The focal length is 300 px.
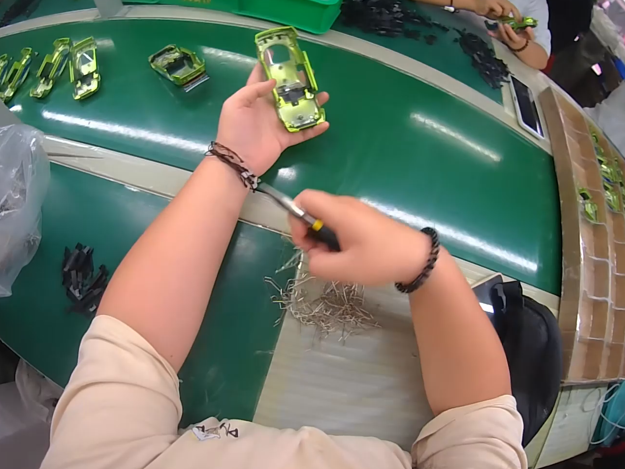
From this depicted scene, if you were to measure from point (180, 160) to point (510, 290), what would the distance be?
1.586 ft

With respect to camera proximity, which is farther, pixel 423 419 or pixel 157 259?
pixel 423 419

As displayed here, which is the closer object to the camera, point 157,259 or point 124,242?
point 157,259

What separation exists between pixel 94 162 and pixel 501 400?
0.596 m

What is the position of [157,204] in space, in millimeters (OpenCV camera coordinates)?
(-194, -38, 338)

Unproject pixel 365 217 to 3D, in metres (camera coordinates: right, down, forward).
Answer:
(0.042, -0.014, 0.239)

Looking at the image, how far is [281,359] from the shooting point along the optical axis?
31.7 cm

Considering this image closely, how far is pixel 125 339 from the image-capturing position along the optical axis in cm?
21.3

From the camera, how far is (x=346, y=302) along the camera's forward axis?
33.6 centimetres

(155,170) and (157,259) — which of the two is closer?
(157,259)

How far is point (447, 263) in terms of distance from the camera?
0.819 feet

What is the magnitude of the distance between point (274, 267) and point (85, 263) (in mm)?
250

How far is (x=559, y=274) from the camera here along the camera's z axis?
423 millimetres

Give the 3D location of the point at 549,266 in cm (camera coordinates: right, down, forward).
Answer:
(45.4, 5.7, 43.5)

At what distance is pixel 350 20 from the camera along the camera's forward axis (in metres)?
0.456

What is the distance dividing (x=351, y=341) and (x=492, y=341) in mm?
161

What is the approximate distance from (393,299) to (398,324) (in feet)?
0.103

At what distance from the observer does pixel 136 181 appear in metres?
0.334

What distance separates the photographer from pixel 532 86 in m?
0.526

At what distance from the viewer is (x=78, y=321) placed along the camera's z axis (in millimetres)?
285

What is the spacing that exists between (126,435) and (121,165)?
12.99 inches
